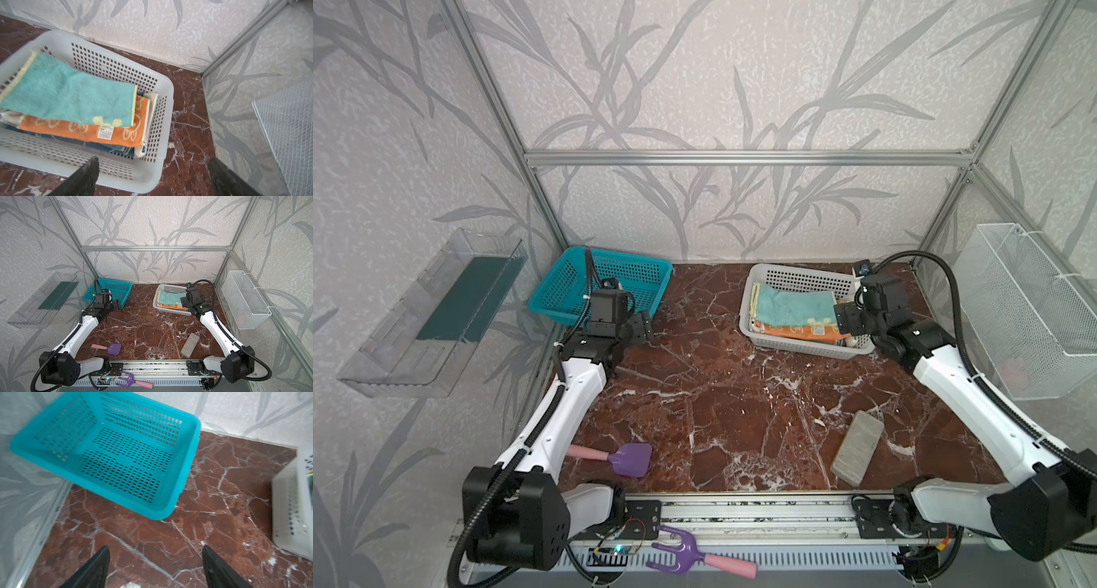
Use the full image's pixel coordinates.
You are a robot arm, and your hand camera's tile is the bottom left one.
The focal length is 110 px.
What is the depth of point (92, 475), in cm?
32.0
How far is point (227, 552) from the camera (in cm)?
27.0
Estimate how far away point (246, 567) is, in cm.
26.1
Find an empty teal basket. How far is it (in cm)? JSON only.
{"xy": [186, 459], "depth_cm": 23.0}
